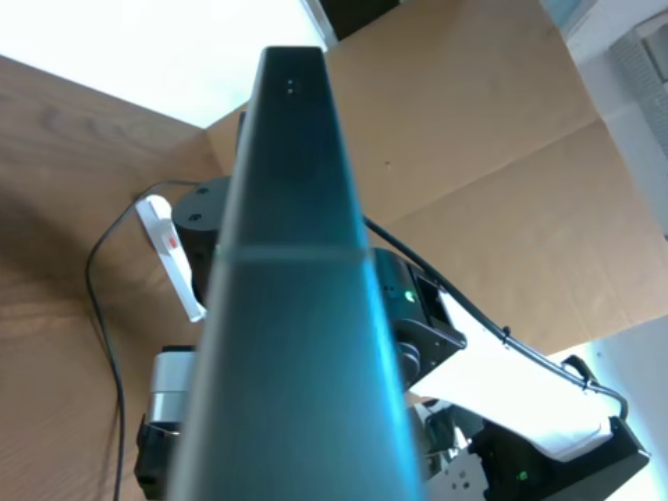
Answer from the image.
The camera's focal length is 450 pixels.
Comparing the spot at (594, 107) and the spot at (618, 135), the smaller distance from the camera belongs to the spot at (594, 107).
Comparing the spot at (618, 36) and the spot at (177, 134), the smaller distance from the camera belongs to the spot at (177, 134).
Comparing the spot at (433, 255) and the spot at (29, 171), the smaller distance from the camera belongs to the spot at (29, 171).
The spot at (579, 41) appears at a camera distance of 244.6 cm.
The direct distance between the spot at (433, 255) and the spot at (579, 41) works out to 212.5 cm.
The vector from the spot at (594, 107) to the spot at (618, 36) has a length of 232.0 cm.
